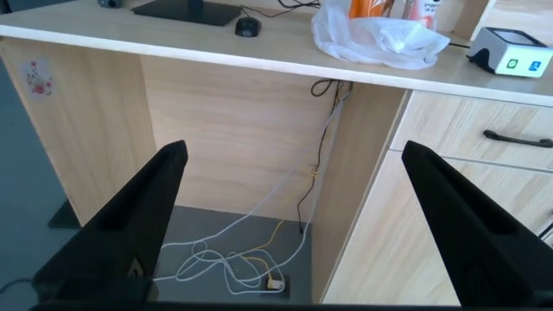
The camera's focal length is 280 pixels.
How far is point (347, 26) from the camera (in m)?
0.495
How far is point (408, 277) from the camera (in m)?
0.839
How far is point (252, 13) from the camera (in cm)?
75.7
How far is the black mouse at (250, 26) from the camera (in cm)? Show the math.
Physical size: about 5.2 cm
Endpoints: (236, 26), (261, 26)
Size in the image = 261 - 236 = 25 px
Depth = focal length * physical size / size in the image = 280 * 5.2 / 25 = 58.2 cm
